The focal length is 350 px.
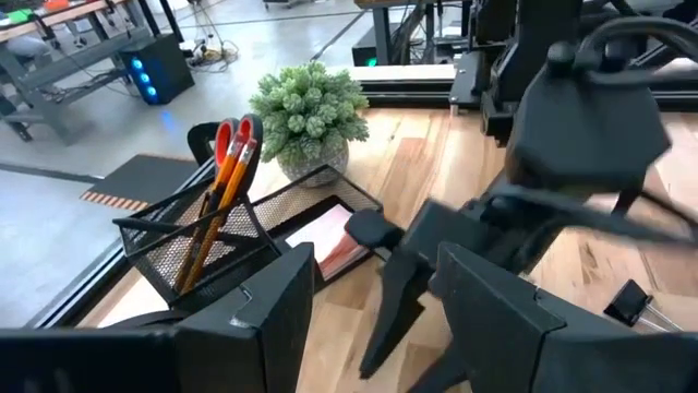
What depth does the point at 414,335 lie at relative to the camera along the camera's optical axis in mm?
293

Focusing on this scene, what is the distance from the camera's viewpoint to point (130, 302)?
36.2cm

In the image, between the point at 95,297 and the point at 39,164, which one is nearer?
the point at 95,297

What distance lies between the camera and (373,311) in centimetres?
31.6

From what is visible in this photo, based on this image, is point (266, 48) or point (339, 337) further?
point (266, 48)

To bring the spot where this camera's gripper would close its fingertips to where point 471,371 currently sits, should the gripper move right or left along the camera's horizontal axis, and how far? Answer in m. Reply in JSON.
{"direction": "right", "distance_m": 0.019}

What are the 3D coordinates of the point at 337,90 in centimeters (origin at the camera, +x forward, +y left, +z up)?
(40.8, 1.6, 12.6)

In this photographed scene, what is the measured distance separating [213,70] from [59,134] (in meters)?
1.463

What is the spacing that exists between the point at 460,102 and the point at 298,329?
1.690ft

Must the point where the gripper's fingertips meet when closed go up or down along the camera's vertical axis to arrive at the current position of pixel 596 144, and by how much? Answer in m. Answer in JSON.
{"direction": "up", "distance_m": 0.045}

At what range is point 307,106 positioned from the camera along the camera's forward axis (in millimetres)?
392

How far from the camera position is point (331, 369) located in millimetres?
283

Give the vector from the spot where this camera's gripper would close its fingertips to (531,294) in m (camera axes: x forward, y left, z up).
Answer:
(-0.038, -0.026, 0.000)

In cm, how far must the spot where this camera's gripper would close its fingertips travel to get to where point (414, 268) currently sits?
10.4

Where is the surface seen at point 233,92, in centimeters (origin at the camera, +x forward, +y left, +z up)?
(307.9, 102.5, 93.6)

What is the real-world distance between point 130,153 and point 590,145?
9.604 ft

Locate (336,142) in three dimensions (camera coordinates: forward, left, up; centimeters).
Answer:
(40.1, 1.7, 6.4)

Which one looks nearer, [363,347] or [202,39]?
[363,347]

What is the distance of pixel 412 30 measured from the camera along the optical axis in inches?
79.59

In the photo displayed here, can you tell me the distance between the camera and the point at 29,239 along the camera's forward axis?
1952 mm

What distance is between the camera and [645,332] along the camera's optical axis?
265mm

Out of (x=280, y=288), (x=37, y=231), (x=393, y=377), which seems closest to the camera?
(x=280, y=288)

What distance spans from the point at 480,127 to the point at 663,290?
0.296 m

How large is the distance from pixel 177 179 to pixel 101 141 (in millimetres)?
1143

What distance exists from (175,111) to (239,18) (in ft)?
8.902

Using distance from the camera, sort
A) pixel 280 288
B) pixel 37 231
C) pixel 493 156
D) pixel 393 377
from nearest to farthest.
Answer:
pixel 280 288 → pixel 393 377 → pixel 493 156 → pixel 37 231

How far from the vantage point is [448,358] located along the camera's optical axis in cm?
23.1
